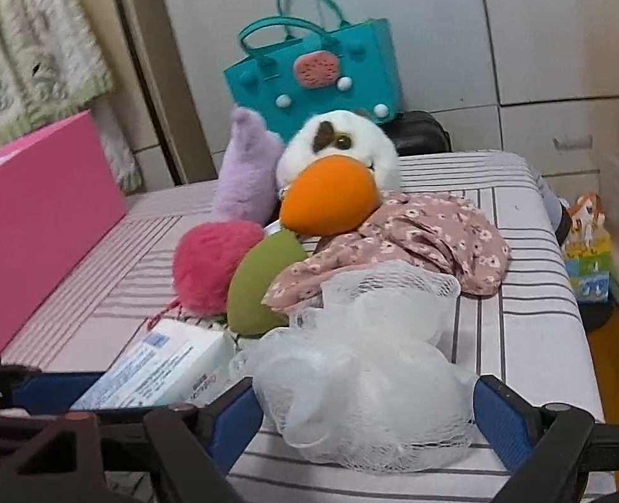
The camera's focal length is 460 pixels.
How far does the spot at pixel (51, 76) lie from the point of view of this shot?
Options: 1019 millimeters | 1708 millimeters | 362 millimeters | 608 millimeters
1019 millimeters
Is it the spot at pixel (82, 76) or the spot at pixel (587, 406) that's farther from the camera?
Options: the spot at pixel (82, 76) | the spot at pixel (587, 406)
the spot at pixel (82, 76)
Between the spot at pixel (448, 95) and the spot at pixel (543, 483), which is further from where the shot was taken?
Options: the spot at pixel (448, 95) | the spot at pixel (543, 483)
the spot at pixel (448, 95)
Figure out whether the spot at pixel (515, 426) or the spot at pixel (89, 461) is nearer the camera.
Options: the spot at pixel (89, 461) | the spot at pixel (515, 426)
the spot at pixel (89, 461)
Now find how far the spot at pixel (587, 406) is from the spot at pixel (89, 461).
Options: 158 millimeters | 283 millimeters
158 millimeters
